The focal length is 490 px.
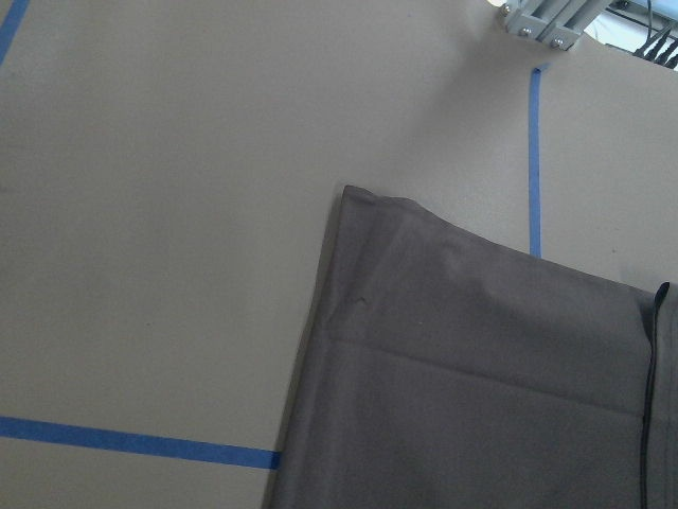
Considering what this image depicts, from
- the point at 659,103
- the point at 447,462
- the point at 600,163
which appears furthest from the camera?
the point at 659,103

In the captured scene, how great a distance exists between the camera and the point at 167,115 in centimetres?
34.1

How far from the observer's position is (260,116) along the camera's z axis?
35.9cm

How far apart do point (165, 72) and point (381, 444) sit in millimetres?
293

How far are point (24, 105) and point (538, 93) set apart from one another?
0.399m

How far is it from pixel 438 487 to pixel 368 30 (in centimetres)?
34.9

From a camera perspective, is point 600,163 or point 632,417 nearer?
point 632,417

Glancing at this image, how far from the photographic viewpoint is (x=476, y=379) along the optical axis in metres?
0.339

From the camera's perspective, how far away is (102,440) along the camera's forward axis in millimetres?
273

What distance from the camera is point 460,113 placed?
406mm

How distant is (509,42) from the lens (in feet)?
1.455

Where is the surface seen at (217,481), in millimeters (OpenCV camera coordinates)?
(-69, 128, 281)

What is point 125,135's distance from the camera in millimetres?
328

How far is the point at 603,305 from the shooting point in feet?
1.264

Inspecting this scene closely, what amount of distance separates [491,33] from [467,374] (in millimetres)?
303

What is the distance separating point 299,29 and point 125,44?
5.13 inches

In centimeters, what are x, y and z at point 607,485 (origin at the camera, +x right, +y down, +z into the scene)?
(18.6, 15.8, 34.0)

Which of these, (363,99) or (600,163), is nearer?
(363,99)

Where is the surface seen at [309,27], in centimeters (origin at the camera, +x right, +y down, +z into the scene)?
(-2.4, -18.4, 39.4)

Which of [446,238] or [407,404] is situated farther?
[446,238]

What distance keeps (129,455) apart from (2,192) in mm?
175

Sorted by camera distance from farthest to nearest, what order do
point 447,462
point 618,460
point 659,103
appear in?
1. point 659,103
2. point 618,460
3. point 447,462

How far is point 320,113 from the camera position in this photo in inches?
14.66
